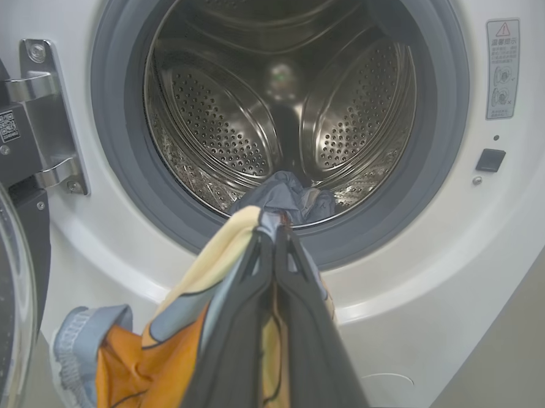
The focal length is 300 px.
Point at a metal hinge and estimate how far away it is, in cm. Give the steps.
Position in the image: (33, 90)
Endpoints: (23, 39), (58, 184)
Size in pixels = √((58 − 23)² + (184 − 39)²) = 149 px
Actual size ≈ 12.0 cm
Depth = focal length × actual size ÷ size in pixels = 300 × 12.0 ÷ 149 = 24.2 cm
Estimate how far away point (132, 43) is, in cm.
23.6
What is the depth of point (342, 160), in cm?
64.4
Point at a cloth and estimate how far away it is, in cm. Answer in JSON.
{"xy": [278, 196], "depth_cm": 49.0}
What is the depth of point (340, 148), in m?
0.630
